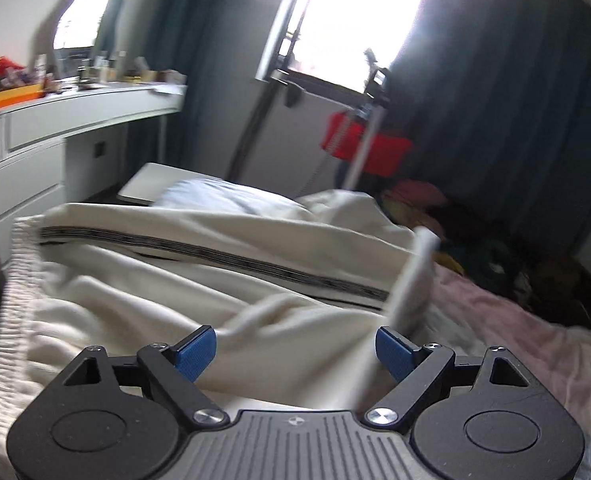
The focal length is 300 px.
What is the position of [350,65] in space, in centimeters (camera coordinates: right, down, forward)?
(32.0, -104.1, 153.2)

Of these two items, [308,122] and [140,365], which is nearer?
[140,365]

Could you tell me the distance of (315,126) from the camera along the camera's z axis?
163.9 cm

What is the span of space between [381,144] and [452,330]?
883 millimetres

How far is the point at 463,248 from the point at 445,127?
0.691 metres

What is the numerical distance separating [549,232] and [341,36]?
69.37 inches

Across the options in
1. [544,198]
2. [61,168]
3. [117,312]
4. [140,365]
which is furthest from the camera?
[544,198]

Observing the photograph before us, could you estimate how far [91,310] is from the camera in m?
0.276

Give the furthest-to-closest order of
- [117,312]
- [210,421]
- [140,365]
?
[117,312], [140,365], [210,421]

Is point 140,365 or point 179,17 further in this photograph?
point 179,17

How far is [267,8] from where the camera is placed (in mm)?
1387

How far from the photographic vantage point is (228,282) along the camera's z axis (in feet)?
1.217

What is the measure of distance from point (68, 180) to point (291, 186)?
1327 mm

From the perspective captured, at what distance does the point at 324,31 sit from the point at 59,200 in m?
1.659

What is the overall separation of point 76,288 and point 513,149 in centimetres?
189.4

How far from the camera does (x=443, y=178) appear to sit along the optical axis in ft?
4.943

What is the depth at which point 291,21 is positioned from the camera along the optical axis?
58.35 inches

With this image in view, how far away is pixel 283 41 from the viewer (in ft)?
5.060

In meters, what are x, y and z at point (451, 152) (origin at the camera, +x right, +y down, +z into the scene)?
(0.854, -0.491, 1.435)

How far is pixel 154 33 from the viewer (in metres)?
1.399

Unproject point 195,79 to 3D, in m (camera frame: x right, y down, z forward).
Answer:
(-0.594, -0.973, 1.534)

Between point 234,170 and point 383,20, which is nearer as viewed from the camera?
point 234,170

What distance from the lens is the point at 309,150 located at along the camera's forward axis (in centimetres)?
169.7
